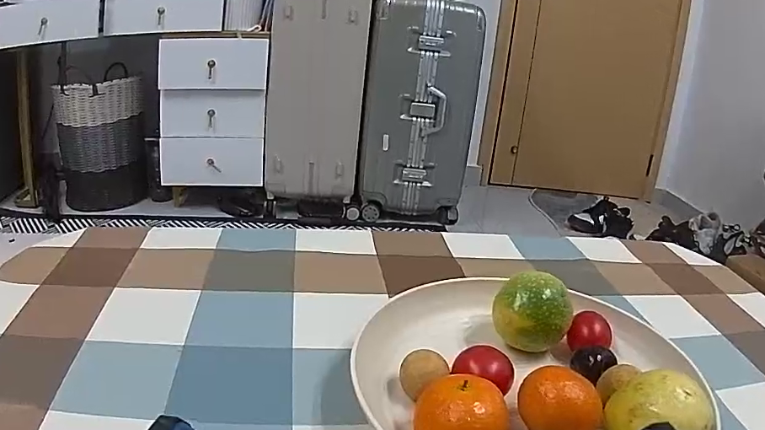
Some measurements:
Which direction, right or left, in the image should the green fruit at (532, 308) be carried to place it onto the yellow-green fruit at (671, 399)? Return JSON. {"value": "right"}
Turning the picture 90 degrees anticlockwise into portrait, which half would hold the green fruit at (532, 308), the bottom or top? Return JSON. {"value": "top"}
